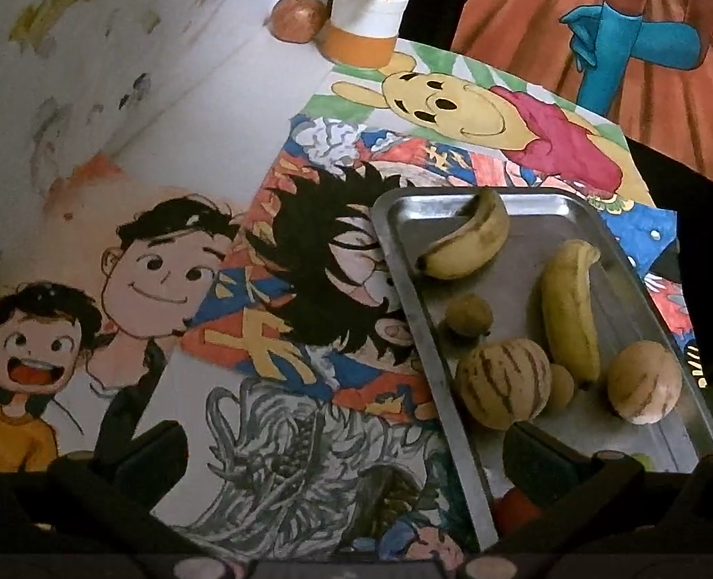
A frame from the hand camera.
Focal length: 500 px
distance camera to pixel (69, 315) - 26.0 cm.
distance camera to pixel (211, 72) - 46.7 cm.
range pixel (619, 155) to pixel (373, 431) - 48.3 cm.
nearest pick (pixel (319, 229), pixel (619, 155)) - Pixel (319, 229).
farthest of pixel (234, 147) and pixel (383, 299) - Pixel (234, 147).
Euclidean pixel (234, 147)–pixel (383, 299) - 18.7 cm.
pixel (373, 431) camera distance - 25.6 cm.
